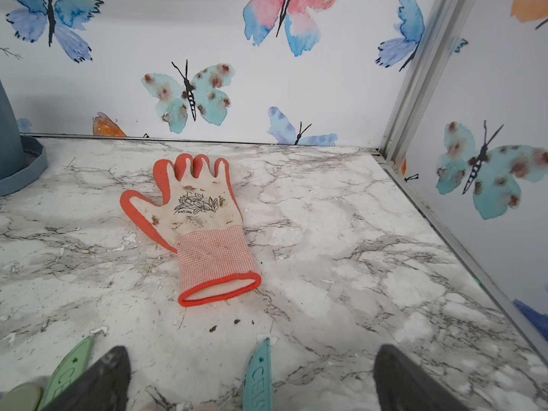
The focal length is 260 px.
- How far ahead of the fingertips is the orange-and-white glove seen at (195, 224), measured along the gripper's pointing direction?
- About 166 millimetres.
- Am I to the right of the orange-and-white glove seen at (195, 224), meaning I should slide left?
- Yes.
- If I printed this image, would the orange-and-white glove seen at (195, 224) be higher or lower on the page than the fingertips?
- Higher.
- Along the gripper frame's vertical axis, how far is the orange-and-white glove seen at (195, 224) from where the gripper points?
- Down 35 millimetres.
